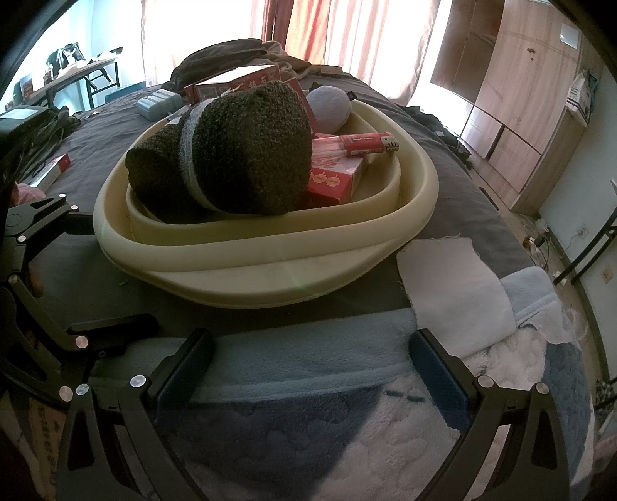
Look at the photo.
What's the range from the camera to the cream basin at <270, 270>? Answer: Estimated at 0.08 m.
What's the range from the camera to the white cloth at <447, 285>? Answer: Estimated at 0.13 m.
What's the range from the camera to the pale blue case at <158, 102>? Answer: Estimated at 0.25 m.
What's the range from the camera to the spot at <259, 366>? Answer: Estimated at 0.09 m.
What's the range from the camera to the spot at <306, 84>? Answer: Estimated at 0.39 m.
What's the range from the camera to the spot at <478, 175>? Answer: Estimated at 1.35 m.
